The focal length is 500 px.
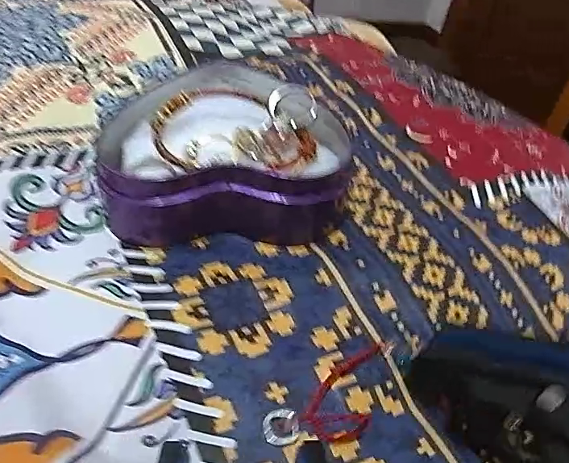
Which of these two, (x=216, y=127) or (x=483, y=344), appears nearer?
(x=483, y=344)

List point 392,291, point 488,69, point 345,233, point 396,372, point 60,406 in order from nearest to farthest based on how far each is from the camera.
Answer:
point 60,406, point 396,372, point 392,291, point 345,233, point 488,69

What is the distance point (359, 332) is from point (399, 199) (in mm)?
77

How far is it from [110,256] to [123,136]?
5.1 centimetres

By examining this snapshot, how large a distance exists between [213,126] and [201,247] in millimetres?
54

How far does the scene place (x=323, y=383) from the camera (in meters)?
0.15

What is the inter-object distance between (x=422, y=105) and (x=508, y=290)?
0.14 m

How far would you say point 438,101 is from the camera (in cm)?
29.6

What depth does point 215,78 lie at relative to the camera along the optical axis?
22.3 centimetres

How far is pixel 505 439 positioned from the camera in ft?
0.39

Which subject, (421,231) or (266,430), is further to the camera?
(421,231)

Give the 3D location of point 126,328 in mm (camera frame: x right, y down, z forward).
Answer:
(-52, 31, 156)

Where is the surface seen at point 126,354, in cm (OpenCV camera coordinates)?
(-5.0, 3.8, 14.7)

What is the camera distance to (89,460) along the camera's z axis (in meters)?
0.11

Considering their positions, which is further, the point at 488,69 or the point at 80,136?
the point at 488,69

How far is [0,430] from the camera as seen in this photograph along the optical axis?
0.11m

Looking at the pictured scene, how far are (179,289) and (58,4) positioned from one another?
267mm

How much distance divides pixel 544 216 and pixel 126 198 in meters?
0.19

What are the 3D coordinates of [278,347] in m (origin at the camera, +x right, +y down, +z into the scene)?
(-0.002, 0.038, 0.159)

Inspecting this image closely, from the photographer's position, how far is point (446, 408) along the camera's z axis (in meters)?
0.15

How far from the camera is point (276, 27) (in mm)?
384

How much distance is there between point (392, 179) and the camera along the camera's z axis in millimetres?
231

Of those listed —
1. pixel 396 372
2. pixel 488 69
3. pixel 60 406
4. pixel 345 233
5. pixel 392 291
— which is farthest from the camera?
pixel 488 69
